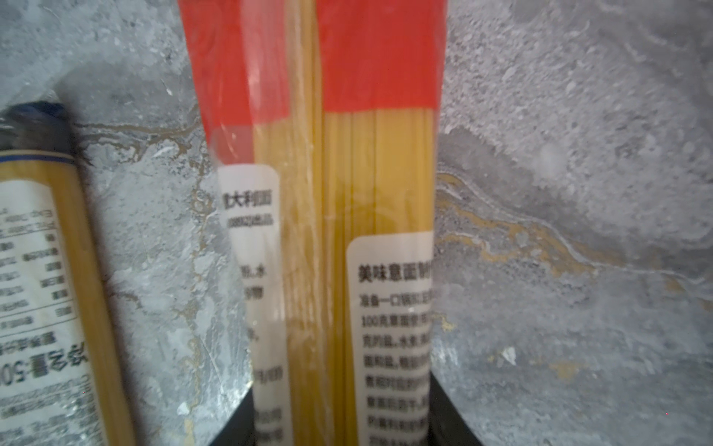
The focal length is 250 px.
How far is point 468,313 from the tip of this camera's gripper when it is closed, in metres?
0.055

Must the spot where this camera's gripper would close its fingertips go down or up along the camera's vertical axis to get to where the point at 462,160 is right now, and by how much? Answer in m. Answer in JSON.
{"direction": "up", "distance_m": 0.072}

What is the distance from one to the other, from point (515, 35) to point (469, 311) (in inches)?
3.98

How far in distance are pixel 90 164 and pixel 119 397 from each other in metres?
0.100

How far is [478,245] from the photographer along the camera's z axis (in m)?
0.098

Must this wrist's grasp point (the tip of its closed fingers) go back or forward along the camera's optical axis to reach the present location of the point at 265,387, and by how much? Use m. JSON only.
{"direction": "back", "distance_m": 0.036}

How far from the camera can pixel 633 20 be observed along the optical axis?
0.295 feet

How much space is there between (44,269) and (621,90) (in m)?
0.231

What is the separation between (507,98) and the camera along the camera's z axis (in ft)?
0.313

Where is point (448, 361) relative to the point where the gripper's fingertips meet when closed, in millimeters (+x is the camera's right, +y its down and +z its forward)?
(46, 4, 7)

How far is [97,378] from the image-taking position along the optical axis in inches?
4.14

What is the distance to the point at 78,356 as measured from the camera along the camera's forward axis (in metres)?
0.102

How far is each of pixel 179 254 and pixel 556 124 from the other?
16.2 centimetres

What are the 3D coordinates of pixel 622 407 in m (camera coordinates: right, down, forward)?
(0.108, 0.067, 0.095)

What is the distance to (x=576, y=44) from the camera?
92 millimetres

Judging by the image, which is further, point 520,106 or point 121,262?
point 121,262

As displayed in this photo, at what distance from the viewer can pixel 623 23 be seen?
0.090 meters

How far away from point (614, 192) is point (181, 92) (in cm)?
17.8

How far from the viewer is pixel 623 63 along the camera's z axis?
91mm

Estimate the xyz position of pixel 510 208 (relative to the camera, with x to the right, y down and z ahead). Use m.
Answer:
(0.067, -0.004, 0.097)

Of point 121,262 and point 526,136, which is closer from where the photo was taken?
point 526,136

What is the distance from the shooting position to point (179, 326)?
11.4 cm

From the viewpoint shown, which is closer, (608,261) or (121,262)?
(608,261)

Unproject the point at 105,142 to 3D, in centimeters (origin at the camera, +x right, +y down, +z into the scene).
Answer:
(-10.7, -3.3, 11.5)

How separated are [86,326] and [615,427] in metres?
0.215
